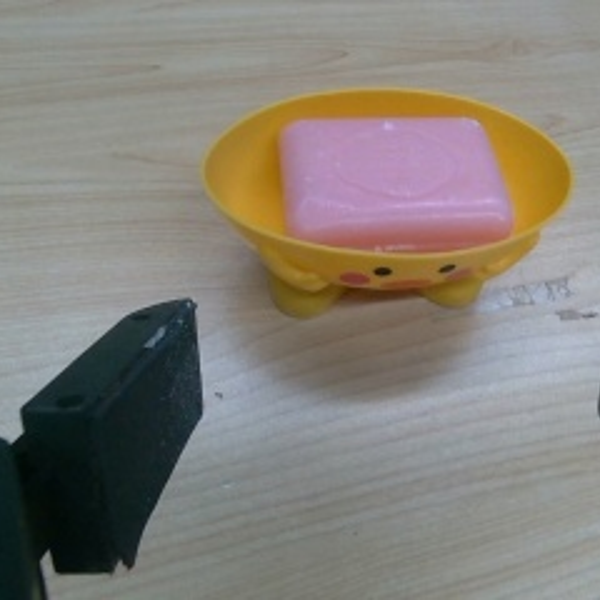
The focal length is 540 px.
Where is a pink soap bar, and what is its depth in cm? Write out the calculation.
Position in the image: (391, 181)
Edge pixels: (283, 185), (503, 185)
Span in the image = 503 - 283 = 220 px
Physical span ~ 7.4 cm
Depth = focal length * physical span / span in the image = 540 * 7.4 / 220 = 18.2 cm
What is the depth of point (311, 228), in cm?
17.0
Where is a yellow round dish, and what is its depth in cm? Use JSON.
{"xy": [316, 268], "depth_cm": 17.2}
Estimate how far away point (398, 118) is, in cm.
19.5
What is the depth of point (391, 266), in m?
0.167
